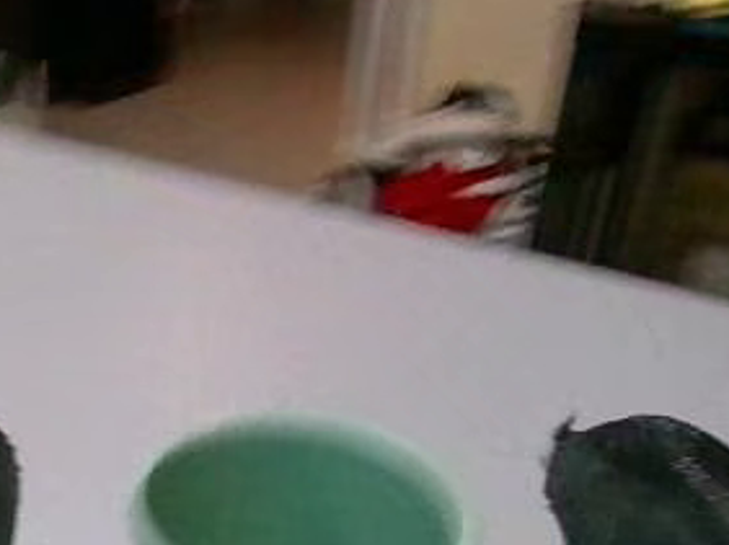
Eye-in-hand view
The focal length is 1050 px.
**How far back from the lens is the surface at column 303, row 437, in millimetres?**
The depth is 287 mm.

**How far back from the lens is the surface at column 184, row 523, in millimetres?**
The depth is 274 mm.

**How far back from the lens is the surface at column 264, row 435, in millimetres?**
The depth is 284 mm.

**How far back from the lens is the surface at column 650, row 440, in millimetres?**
The depth is 89 mm.

